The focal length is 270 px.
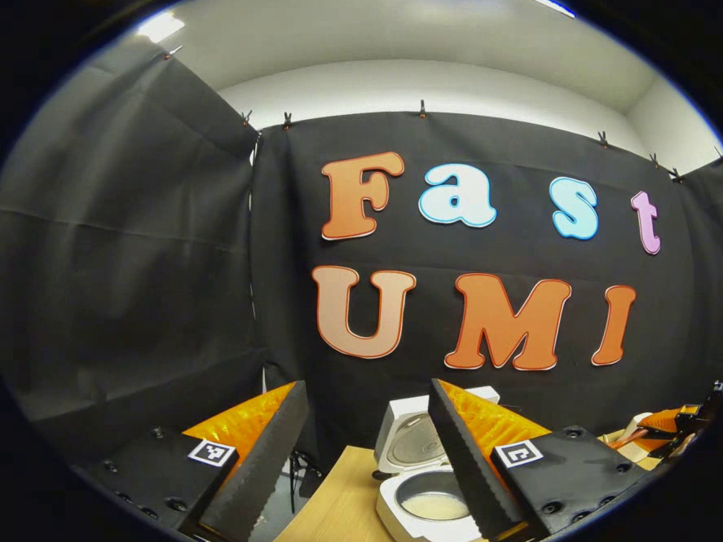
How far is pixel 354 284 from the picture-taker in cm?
79.4

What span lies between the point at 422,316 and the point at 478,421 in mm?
637

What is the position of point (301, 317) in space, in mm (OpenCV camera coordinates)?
(-211, 183, 877)

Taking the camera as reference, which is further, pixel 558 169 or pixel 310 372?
pixel 310 372

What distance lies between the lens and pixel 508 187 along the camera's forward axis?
2.160ft

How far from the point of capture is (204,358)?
0.584 metres

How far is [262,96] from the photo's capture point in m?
0.961

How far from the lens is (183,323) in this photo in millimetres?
544

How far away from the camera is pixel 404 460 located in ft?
1.289

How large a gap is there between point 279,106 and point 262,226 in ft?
2.238

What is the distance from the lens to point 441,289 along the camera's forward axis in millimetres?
700

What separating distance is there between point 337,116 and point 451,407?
110.3 cm

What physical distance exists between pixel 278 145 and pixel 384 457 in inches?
47.54

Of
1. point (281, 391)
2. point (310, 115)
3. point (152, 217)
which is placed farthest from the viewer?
point (310, 115)

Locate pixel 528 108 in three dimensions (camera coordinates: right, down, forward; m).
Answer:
(0.636, -0.717, 0.656)

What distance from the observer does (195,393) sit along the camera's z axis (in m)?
0.505

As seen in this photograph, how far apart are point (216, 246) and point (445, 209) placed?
70.8 centimetres

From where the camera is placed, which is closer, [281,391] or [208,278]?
[281,391]

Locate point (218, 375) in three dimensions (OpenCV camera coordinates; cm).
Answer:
(-41.5, 33.9, 61.7)

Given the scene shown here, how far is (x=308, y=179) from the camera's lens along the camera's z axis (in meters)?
0.870

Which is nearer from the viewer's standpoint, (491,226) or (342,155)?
(491,226)

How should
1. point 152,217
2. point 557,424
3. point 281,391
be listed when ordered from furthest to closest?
point 557,424
point 152,217
point 281,391

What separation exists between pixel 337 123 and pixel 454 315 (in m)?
0.890
